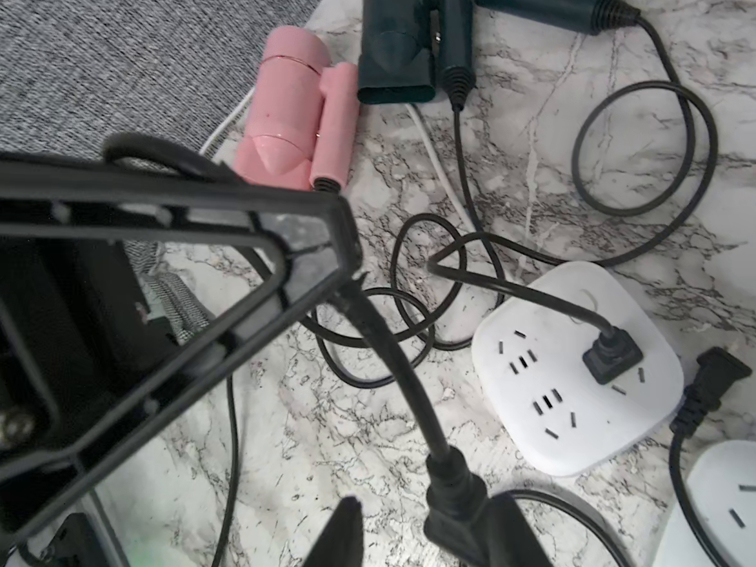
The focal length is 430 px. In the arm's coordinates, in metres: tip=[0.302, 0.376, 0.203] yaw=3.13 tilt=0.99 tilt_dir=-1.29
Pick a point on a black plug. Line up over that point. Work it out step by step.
Black plug: pixel (720, 371)
Spot straight below the gripper: (559, 520)
Error right in the image ≈ 0.093 m
Error up in the image ≈ 0.064 m
Image right, in the arm's axes = (cos(yaw), sin(yaw)) = (cos(3.13), sin(3.13)) = (-1.000, 0.012)
Image up, in the arm's axes = (-sin(yaw), cos(yaw)) = (-0.012, -1.000)
Move = error right * image right + error up * image up = 0.093 * (-1.000, 0.012) + 0.064 * (-0.012, -1.000) = (-0.094, -0.063) m
Goal = tip + move = (0.302, 0.376) + (-0.094, -0.063) = (0.208, 0.313) m
Length of the move = sqrt((-0.094)^2 + (-0.063)^2) = 0.113 m
Lined up before moving (within 0.02 m)? 0.113 >= 0.02, so no
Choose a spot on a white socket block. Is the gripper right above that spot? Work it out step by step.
White socket block: pixel (569, 420)
Spot straight below the gripper: (559, 520)
Error right in the image ≈ 0.016 m
Error up in the image ≈ 0.045 m
Image right, in the arm's axes = (cos(yaw), sin(yaw)) = (cos(3.13), sin(3.13)) = (-1.000, 0.012)
Image up, in the arm's axes = (-sin(yaw), cos(yaw)) = (-0.012, -1.000)
Move = error right * image right + error up * image up = 0.016 * (-1.000, 0.012) + 0.045 * (-0.012, -1.000) = (-0.017, -0.045) m
Goal = tip + move = (0.302, 0.376) + (-0.017, -0.045) = (0.285, 0.331) m
Length of the move = sqrt((-0.017)^2 + (-0.045)^2) = 0.048 m
Lined up (within 0.02 m)? 0.048 >= 0.02, so no
